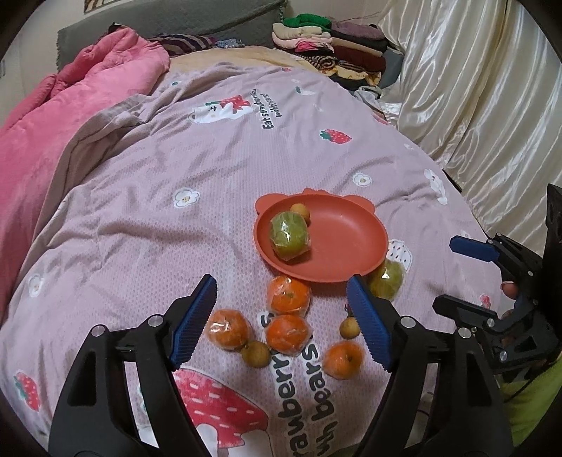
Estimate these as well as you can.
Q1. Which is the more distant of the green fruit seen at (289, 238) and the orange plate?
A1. Probably the orange plate.

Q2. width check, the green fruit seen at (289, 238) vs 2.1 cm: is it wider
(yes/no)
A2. Yes

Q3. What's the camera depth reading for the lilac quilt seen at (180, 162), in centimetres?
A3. It's roughly 29.2 cm from the lens.

